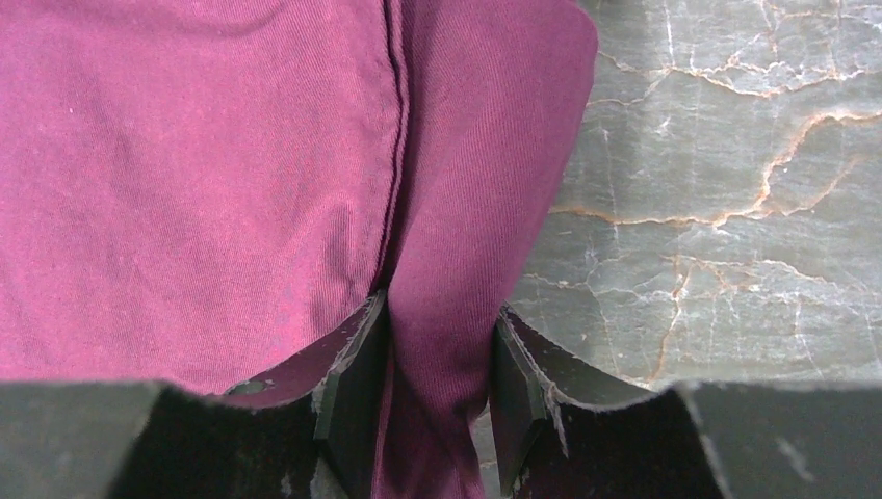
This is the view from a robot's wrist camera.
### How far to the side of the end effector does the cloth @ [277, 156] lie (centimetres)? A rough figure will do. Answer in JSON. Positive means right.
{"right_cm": -6}

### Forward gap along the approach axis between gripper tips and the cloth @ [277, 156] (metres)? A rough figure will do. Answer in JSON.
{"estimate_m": 0.05}

